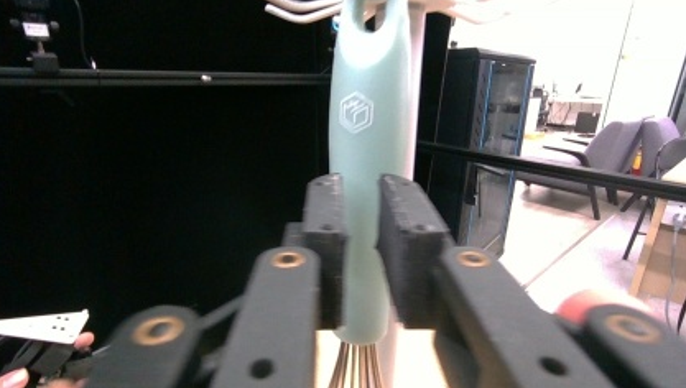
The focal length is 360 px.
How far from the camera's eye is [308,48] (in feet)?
4.20

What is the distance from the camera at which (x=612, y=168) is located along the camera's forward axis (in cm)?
270.9

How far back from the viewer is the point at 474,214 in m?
1.76

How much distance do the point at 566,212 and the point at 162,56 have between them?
304.8 centimetres

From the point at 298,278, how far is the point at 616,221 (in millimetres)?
3381

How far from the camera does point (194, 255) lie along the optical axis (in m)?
1.23

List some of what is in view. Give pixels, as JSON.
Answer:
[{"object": "whisk handle", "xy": [362, 120]}]

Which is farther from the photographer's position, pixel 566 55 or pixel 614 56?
pixel 566 55

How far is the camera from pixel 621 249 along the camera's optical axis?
2294 millimetres

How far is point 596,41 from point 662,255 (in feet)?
11.94

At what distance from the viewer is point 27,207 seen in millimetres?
906

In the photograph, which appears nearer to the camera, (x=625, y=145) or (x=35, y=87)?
(x=35, y=87)

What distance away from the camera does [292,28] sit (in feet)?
4.01

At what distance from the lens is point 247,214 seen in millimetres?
1311

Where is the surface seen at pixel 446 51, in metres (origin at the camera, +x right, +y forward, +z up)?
(0.368, 1.272, 0.507)

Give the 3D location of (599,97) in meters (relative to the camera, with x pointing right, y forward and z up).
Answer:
(2.836, 3.950, 1.064)

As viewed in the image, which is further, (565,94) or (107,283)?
(565,94)

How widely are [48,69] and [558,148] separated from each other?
10.298ft
